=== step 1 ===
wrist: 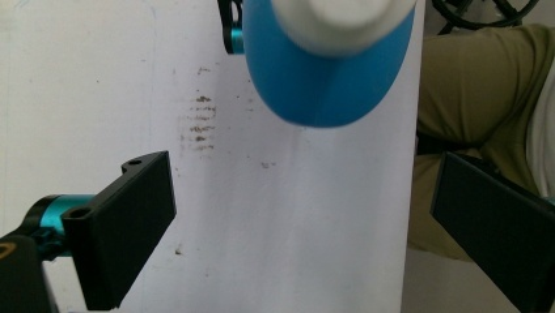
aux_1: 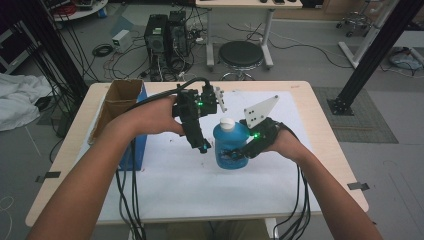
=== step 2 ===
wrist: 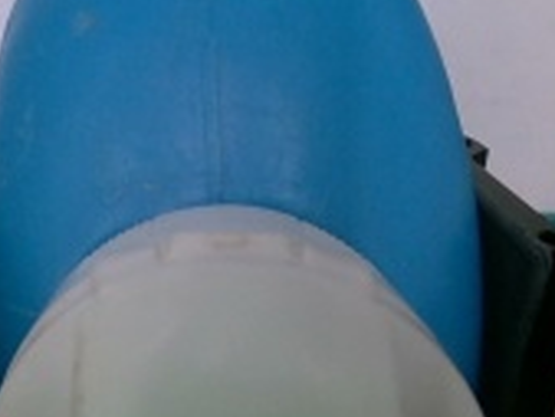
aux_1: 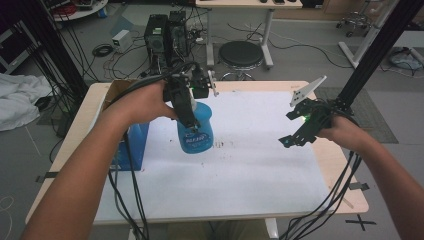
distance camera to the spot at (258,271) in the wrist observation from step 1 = 32.2 cm
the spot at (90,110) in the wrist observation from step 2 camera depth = 8.1 cm
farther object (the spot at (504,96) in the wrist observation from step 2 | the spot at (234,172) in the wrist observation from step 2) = the spot at (504,96) in the wrist observation from step 2
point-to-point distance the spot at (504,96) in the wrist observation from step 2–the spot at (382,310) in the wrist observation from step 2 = 29.9 cm
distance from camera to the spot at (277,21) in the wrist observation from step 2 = 8.6 cm
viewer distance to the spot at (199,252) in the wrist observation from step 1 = 32.6 cm
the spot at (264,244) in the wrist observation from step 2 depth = 6.7 cm
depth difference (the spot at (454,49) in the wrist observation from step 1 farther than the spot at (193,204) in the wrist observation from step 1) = 10.2 cm
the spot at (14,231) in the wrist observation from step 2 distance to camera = 8.1 cm
